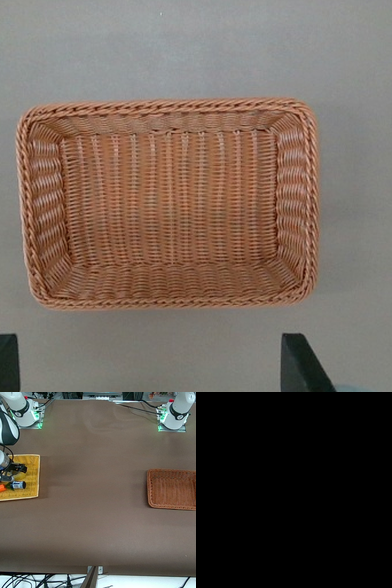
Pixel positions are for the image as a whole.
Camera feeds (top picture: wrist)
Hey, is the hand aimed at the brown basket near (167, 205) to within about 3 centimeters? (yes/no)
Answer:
Yes.
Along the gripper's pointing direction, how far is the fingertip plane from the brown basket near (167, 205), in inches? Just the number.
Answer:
16.1
